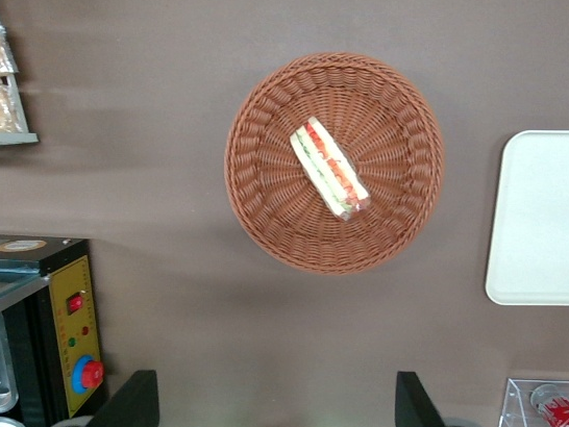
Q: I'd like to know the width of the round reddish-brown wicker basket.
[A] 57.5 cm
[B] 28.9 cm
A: B
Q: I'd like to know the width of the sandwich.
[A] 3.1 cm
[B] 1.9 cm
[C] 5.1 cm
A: C
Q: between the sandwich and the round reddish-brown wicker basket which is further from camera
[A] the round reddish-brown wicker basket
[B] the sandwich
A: A
